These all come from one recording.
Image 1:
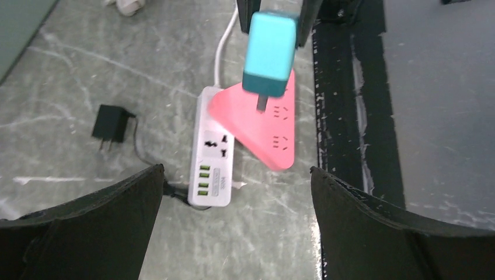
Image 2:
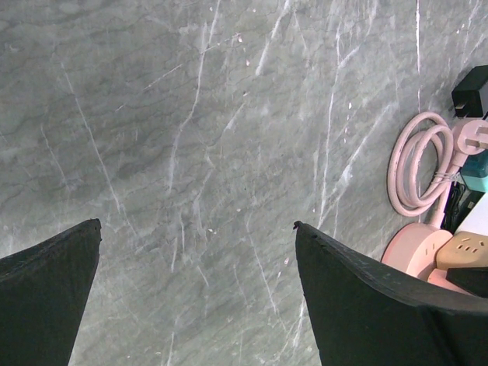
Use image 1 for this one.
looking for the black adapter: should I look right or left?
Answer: left
